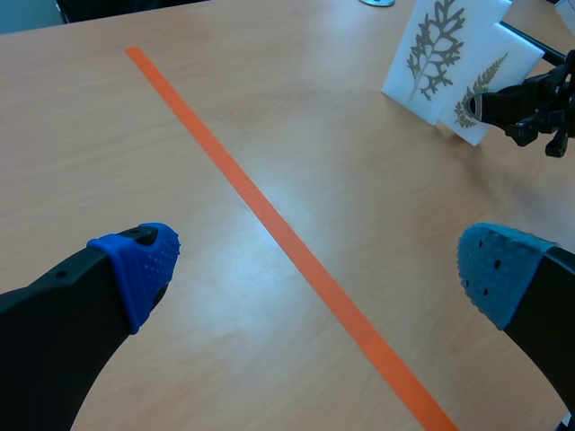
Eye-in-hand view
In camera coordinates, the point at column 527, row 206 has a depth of 14 inches.
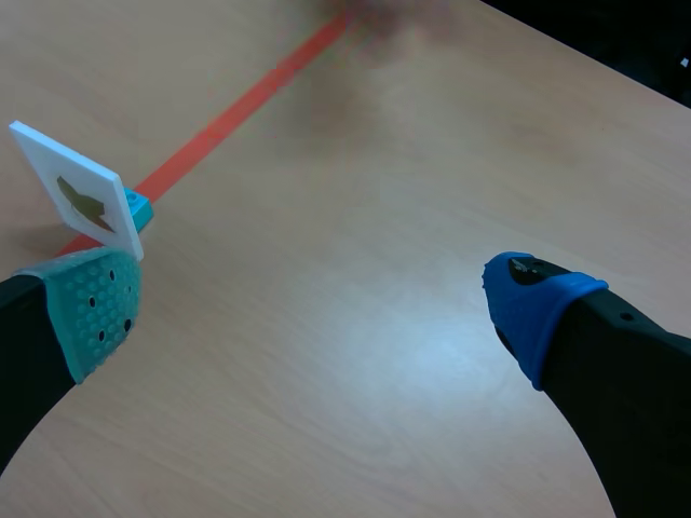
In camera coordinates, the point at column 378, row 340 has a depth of 12 inches.
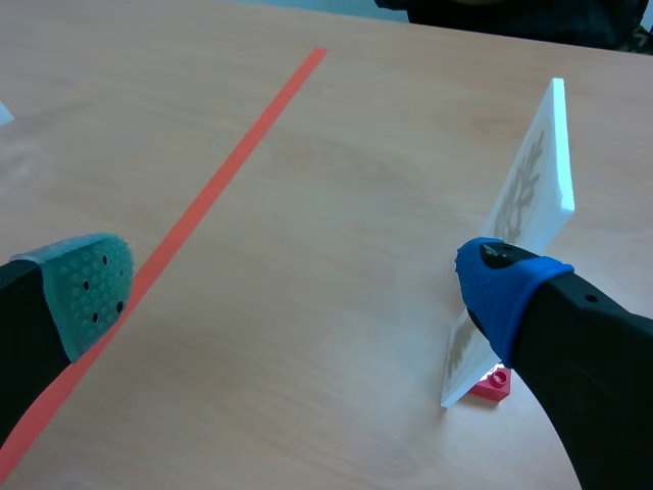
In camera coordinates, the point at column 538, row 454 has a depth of 10 inches.
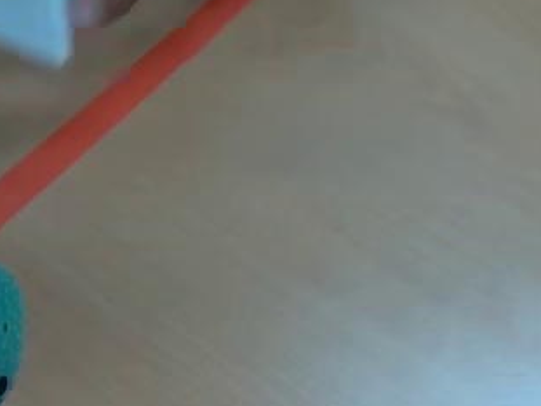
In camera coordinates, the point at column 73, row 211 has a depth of 13 inches.
